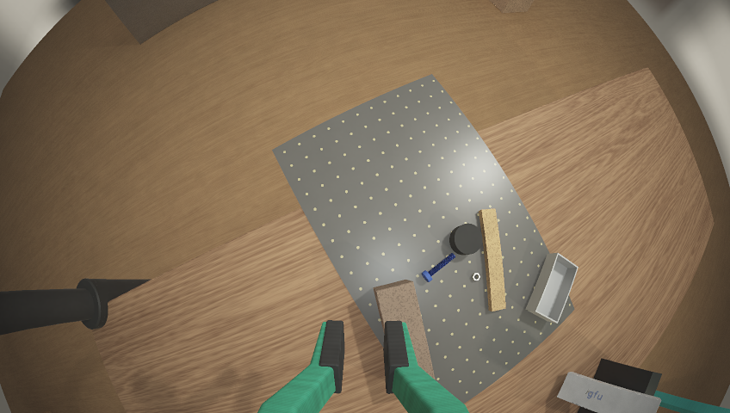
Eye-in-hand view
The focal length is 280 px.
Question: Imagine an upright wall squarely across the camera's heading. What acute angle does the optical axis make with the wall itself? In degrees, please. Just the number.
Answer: 12

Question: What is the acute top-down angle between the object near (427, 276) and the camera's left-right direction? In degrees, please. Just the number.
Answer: 35

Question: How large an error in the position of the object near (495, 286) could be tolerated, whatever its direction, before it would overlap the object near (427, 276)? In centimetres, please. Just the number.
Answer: 4.5

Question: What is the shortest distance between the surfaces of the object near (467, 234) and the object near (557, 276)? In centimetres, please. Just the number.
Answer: 11.7

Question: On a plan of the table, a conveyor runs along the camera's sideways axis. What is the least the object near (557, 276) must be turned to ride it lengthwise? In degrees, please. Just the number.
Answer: 60

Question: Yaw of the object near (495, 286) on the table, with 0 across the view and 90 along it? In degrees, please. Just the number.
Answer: 85

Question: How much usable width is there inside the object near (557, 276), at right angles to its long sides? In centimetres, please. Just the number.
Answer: 4.6

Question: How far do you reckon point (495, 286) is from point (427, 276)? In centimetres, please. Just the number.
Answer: 9.8

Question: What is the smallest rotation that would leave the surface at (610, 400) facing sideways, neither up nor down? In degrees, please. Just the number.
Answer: 30

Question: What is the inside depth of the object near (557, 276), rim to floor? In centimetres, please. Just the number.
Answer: 2.3

